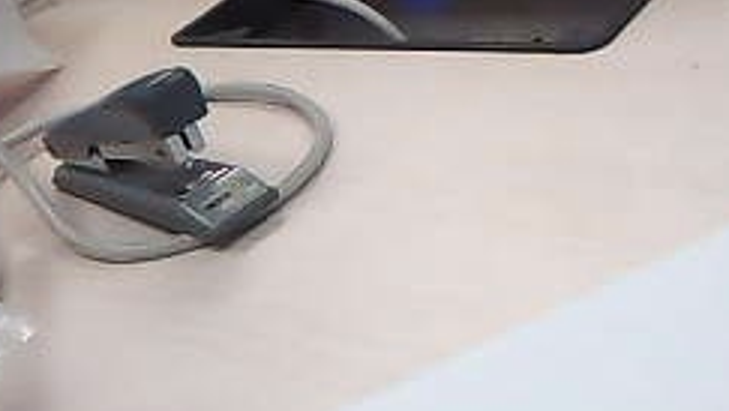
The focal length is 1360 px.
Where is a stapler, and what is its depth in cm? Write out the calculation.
Location: (124, 151)
Opposite edges: (102, 99), (203, 240)
Size in the image = sqrt((203 - 102)**2 + (240 - 99)**2) = 173 px
True size ~ 6.9 cm
Distance = focal length * true size / size in the image = 1360 * 6.9 / 173 = 54.2 cm
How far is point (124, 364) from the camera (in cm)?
45.7
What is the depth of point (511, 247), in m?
0.453
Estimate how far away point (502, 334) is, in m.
0.411
